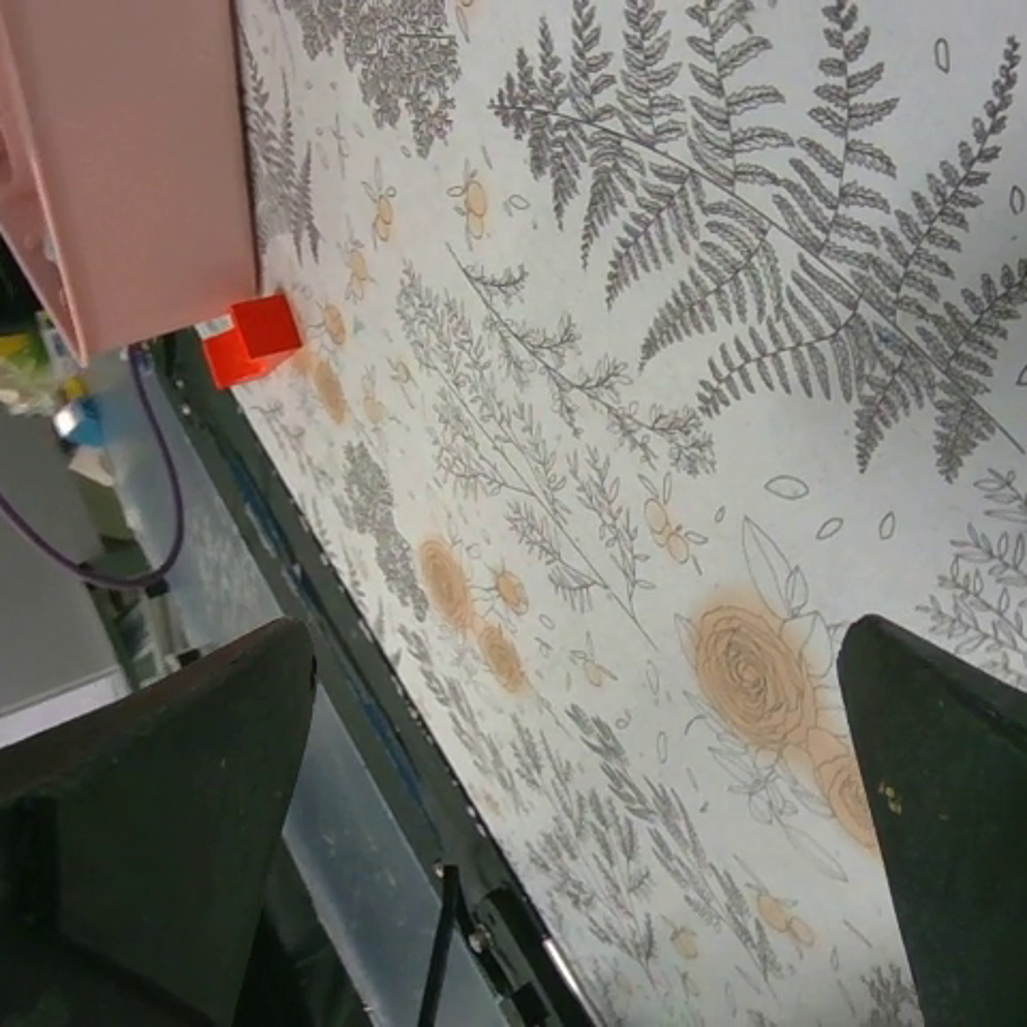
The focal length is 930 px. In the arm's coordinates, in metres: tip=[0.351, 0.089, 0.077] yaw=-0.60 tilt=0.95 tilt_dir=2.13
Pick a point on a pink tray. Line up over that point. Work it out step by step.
Pink tray: pixel (90, 86)
Where the gripper would land: (864, 498)
Error right in the image ~ -0.312 m
Error up in the image ~ 0.058 m
Image right, in the arm's axes = (cos(yaw), sin(yaw)) = (cos(-0.60), sin(-0.60)) = (0.825, -0.565)
Image up, in the arm's axes = (-sin(yaw), cos(yaw)) = (0.565, 0.825)
Move = error right * image right + error up * image up = -0.312 * (0.825, -0.565) + 0.058 * (0.565, 0.825) = (-0.225, 0.224) m
Target = tip + move = (0.351, 0.089) + (-0.225, 0.224) = (0.126, 0.313) m
Length of the move = sqrt((-0.225)**2 + 0.224**2) = 0.317 m
Lined up already (within 0.02 m)? 0.317 >= 0.02, so no
